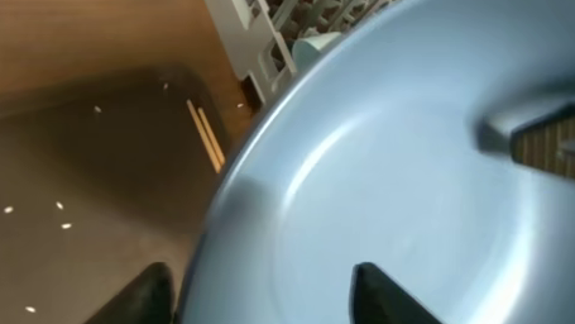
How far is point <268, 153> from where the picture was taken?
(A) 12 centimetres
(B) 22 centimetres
(A)
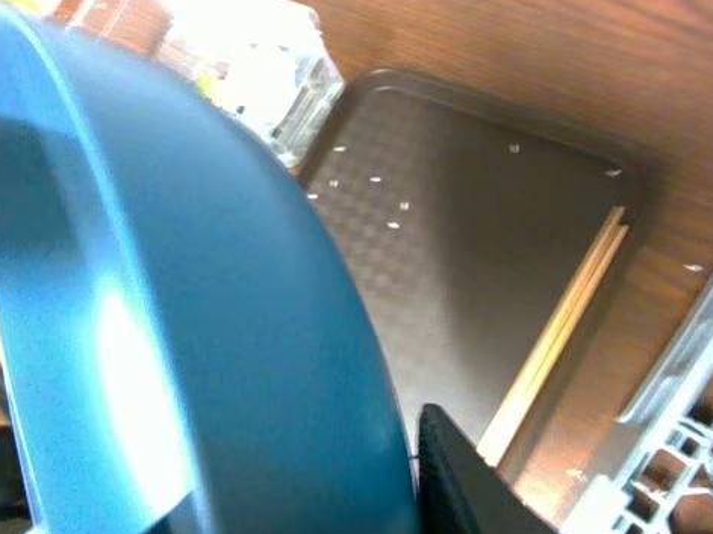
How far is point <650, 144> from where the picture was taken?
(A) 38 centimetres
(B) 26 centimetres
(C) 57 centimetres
(A)
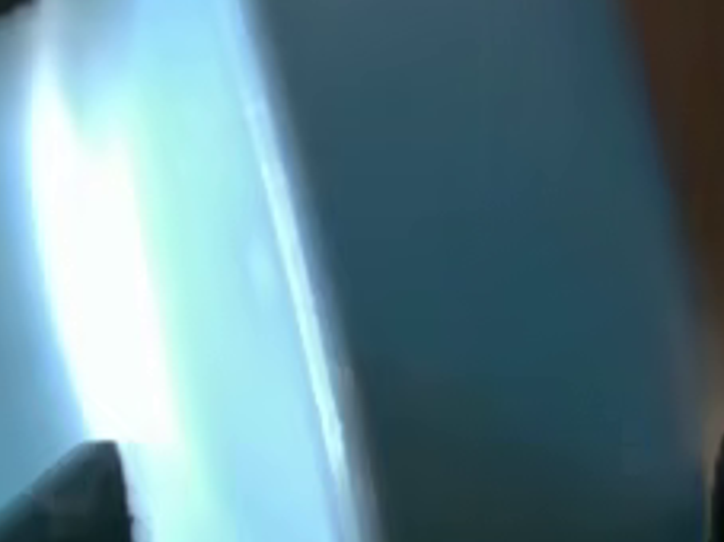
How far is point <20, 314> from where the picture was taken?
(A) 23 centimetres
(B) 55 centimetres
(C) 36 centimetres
(A)
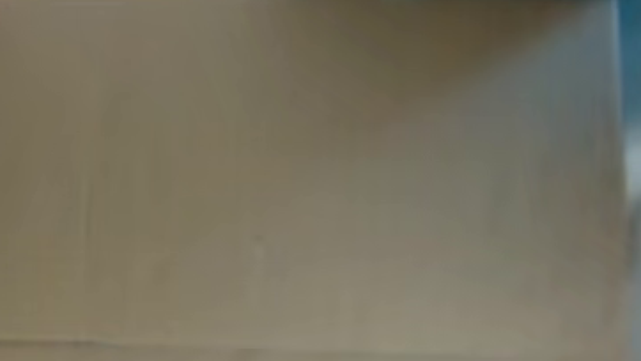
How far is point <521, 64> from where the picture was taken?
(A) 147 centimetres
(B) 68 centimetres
(B)
